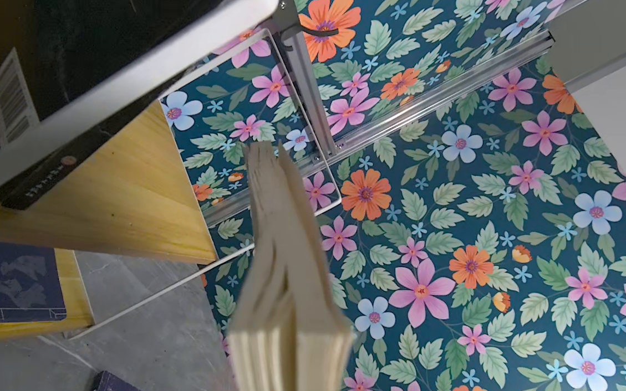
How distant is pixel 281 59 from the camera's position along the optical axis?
1.985 feet

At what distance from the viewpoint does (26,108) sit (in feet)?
0.544

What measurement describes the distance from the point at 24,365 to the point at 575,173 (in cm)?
99.5

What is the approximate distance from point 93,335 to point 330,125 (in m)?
0.593

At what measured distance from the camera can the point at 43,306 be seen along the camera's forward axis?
33.9 cm

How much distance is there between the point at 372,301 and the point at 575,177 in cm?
49.9

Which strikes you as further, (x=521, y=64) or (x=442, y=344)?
(x=521, y=64)

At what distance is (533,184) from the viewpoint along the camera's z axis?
83.0 cm

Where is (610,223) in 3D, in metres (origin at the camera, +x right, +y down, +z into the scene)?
(0.611, 0.059, 0.780)

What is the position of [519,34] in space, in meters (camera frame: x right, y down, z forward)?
(0.442, -0.316, 0.864)

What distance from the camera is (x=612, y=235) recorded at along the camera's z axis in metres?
0.772

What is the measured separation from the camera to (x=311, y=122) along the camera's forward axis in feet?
2.512

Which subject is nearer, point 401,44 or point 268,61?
point 268,61

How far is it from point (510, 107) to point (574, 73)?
8.95 inches

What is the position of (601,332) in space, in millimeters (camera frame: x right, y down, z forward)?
(571, 257, 723)

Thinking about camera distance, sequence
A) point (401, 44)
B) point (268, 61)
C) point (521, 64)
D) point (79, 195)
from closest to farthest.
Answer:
point (79, 195)
point (268, 61)
point (401, 44)
point (521, 64)

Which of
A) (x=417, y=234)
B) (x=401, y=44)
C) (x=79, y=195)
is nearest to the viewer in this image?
(x=79, y=195)

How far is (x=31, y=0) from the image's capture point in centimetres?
17.3

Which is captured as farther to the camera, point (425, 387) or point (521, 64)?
point (521, 64)

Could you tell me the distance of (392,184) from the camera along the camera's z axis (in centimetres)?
89.3

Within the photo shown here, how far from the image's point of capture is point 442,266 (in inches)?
32.18

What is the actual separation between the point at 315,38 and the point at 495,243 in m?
0.546

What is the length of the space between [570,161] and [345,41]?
22.18 inches
